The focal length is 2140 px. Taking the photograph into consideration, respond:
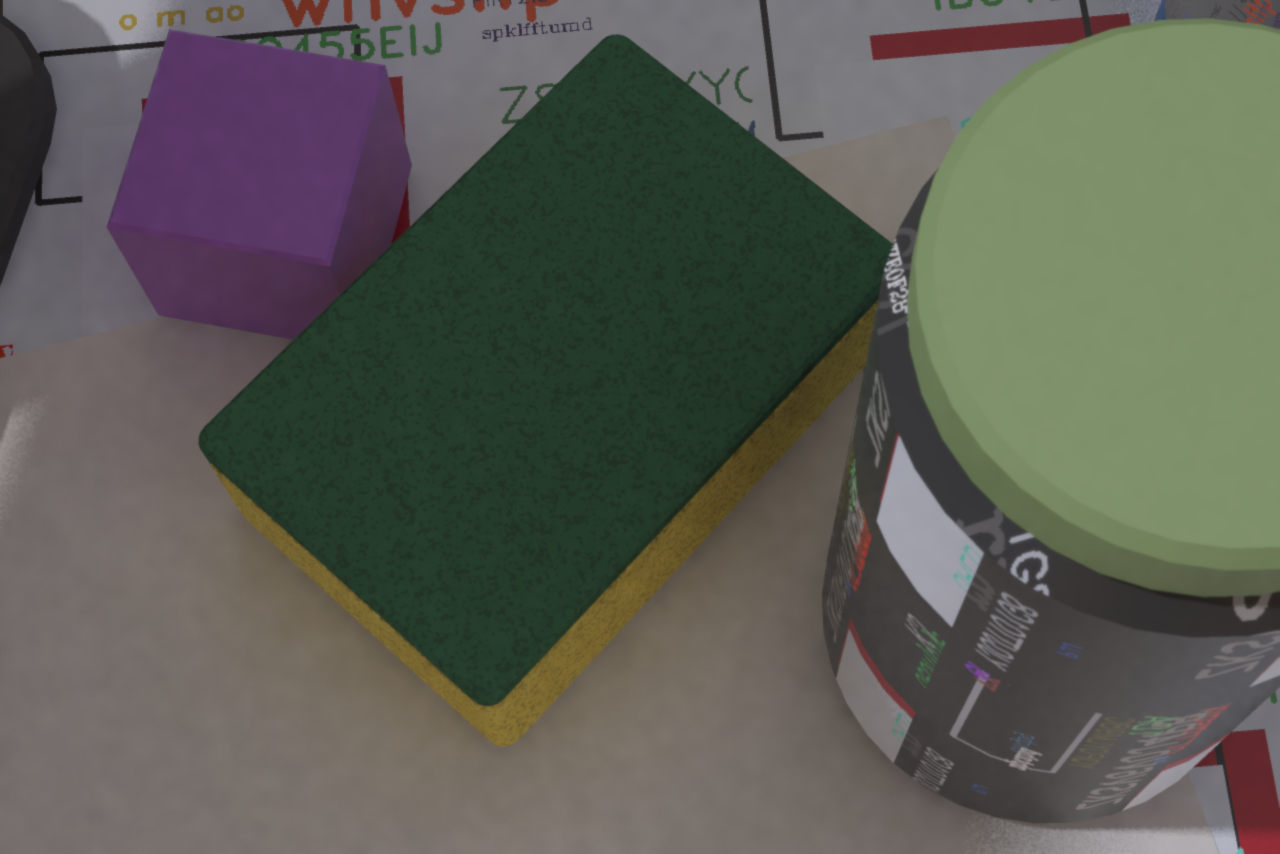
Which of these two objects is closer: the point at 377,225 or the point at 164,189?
the point at 164,189

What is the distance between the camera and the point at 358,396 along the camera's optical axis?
375mm

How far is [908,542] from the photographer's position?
0.29 meters

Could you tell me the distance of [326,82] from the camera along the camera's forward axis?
394mm

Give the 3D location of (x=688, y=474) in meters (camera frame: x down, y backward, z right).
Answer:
(0.008, -0.368, 0.008)

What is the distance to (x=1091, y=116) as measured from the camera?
26.2 centimetres

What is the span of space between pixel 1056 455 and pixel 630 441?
0.438 feet

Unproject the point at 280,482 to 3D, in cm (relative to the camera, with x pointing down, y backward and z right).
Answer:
(1.0, -37.0, -6.2)

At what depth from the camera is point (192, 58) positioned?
397 mm

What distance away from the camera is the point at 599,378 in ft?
1.23

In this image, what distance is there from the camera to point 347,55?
1.458 feet

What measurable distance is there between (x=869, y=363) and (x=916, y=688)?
70 millimetres

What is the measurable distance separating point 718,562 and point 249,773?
95 millimetres

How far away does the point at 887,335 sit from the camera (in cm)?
27.3

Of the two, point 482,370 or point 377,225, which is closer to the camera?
point 482,370

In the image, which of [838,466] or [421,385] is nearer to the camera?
[421,385]
